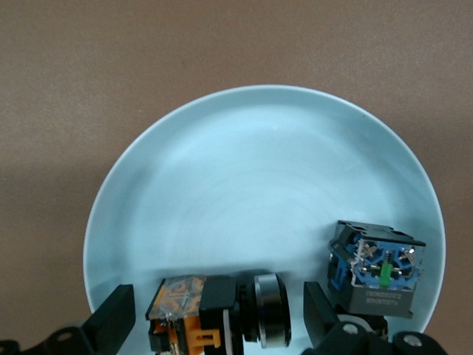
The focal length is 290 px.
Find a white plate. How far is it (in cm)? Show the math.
Location: (242, 181)
Edges: (89, 220), (442, 220)
Apparent size = 442 − 89 = 353 px
Actual size ≈ 17.6 cm
Distance = focal length × actual size / apparent size = 290 × 17.6 / 353 = 14.5 cm
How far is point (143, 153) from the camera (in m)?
0.14
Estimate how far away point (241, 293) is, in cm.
14.4
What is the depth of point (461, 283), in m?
0.17
